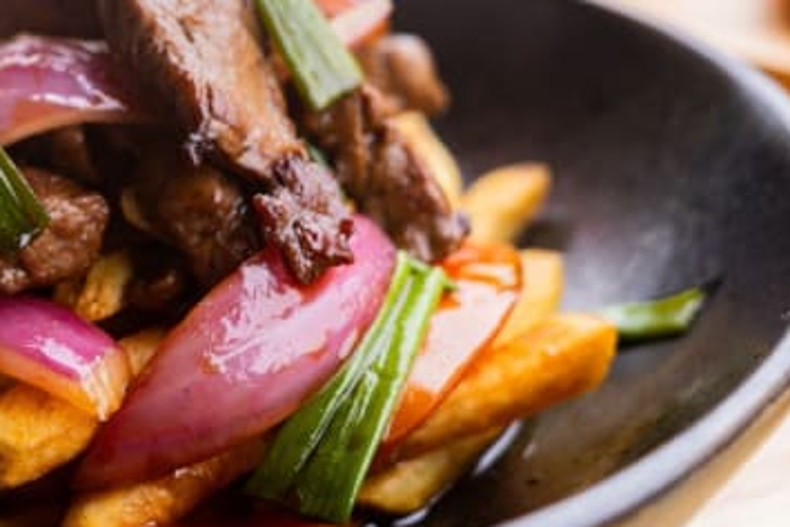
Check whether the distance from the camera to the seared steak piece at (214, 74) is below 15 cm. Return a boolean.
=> False
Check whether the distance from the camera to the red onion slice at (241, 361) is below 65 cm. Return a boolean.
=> True
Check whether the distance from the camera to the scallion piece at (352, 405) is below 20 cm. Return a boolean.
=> False
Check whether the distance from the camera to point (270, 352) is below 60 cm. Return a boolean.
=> True
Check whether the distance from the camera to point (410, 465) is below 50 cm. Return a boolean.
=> True
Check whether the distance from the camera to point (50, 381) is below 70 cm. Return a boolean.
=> True
